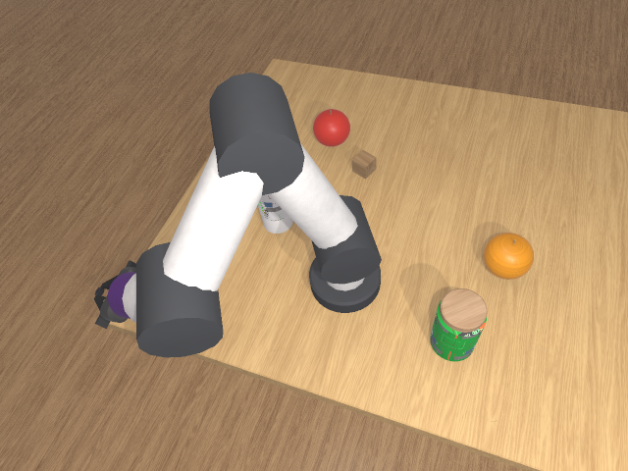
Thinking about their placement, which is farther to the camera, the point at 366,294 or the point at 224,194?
the point at 366,294

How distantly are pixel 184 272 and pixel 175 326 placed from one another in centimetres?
6.0

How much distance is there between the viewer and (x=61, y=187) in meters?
2.260

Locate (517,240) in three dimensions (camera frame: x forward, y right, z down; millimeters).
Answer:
(814, 339, 9)

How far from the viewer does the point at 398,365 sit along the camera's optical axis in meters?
0.783

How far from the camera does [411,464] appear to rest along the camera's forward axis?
146.1 cm

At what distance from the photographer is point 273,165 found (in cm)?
53.7

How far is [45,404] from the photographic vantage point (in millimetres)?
1663

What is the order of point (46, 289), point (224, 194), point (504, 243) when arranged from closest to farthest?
point (224, 194) → point (504, 243) → point (46, 289)

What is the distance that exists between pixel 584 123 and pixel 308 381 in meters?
0.812

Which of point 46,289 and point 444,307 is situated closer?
point 444,307

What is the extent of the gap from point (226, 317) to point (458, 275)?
0.418 metres

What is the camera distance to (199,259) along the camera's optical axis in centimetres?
54.5

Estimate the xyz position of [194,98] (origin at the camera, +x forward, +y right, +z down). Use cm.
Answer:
(256.2, -62.4, -71.7)

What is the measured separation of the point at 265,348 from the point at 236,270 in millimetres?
169

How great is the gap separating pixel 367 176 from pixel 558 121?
44.6 cm

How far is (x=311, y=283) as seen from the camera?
33.34 inches

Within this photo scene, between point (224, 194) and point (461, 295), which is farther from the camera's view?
point (461, 295)

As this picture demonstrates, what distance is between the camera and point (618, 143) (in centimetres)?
101.8

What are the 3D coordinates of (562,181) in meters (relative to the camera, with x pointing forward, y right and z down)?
(0.973, 0.495, -0.108)

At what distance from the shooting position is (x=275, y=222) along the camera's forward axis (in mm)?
926

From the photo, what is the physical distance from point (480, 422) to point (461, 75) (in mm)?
2142

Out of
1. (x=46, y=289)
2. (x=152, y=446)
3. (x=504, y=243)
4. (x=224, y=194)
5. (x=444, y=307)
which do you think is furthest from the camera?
(x=46, y=289)
